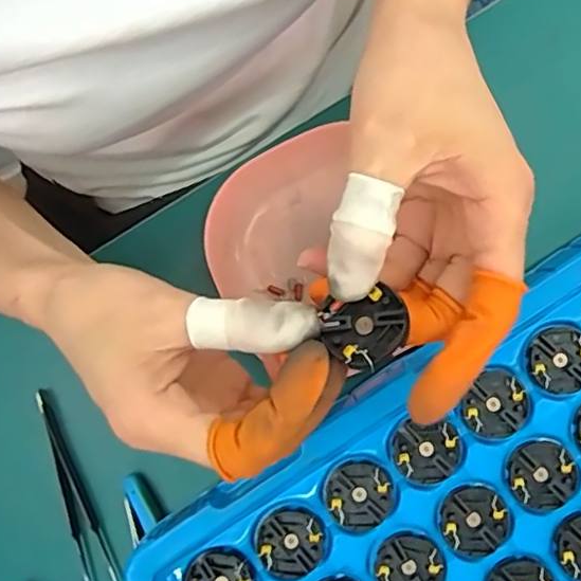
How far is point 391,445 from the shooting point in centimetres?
28.4

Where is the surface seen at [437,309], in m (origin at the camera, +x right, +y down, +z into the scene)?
(0.056, 0.008, 0.223)

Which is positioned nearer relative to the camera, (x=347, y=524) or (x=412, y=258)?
(x=412, y=258)

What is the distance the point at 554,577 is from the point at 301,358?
169 millimetres

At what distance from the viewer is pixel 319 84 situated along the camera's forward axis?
1.411 feet

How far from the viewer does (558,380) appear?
0.902 feet

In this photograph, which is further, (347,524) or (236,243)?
(236,243)

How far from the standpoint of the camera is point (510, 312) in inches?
8.00

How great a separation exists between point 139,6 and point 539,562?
0.29 metres

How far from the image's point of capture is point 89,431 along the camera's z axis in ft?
2.57

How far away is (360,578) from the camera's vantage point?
0.28 m

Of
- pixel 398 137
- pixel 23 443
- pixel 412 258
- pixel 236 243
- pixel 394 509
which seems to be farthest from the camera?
pixel 23 443

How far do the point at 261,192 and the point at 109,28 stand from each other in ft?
0.45

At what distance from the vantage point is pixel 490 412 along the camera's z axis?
279mm

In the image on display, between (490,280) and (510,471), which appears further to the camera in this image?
(510,471)

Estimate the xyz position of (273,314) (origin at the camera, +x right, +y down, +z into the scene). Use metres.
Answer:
(-0.004, 0.010, 0.219)

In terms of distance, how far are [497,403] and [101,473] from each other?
1.886 feet

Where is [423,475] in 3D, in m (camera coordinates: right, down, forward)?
(0.065, 0.089, 0.282)

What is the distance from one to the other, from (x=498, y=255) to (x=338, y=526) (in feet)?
0.51

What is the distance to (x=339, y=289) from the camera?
0.697ft

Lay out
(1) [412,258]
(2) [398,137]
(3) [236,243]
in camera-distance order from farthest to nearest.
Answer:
(3) [236,243], (1) [412,258], (2) [398,137]

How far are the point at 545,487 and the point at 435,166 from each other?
164 millimetres

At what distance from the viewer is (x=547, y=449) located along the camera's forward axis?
0.27m
